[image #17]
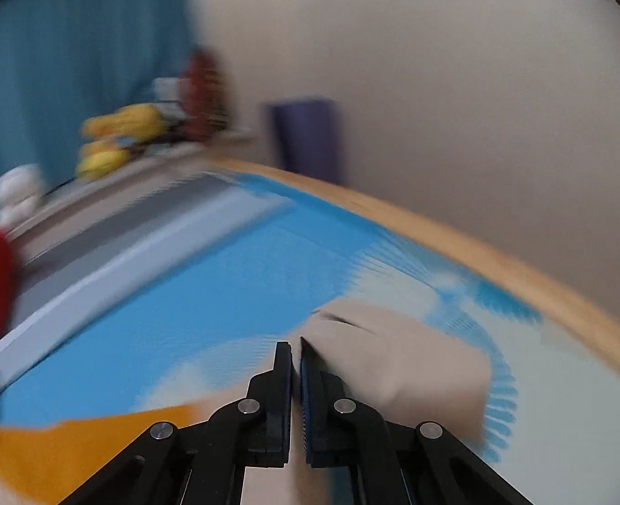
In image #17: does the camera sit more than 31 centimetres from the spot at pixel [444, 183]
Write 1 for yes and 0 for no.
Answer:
1
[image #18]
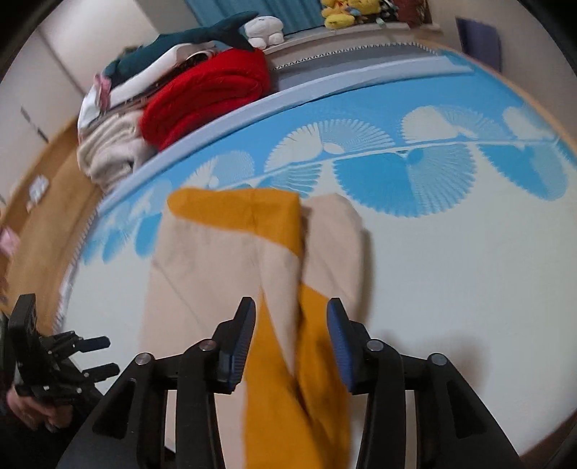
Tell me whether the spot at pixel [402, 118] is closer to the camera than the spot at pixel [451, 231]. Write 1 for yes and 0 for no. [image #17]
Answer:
0
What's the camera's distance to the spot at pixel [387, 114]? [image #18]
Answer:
About 40.9 centimetres
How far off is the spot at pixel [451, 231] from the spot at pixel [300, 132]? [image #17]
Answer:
About 62.7 centimetres
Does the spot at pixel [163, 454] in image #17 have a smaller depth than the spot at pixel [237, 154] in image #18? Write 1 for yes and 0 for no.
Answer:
1
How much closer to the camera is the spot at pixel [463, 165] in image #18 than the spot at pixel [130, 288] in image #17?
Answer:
14.9 centimetres
